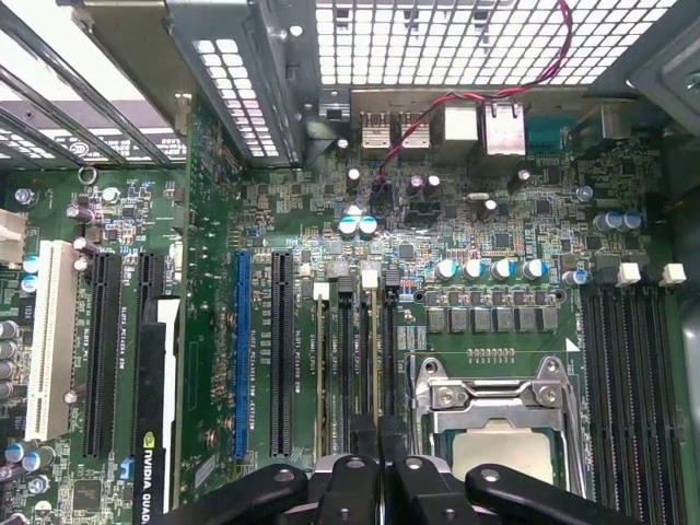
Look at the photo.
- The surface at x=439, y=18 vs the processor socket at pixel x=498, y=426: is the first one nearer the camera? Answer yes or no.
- Yes
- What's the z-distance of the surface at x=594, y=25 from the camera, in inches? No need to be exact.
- The depth is 6 in.
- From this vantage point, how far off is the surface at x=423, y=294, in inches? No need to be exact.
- About 8 in from the camera.
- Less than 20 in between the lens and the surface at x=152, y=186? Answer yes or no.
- Yes
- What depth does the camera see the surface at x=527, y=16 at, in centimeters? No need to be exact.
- 14 cm or so.
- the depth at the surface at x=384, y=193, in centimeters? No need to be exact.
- Depth: 20 cm.
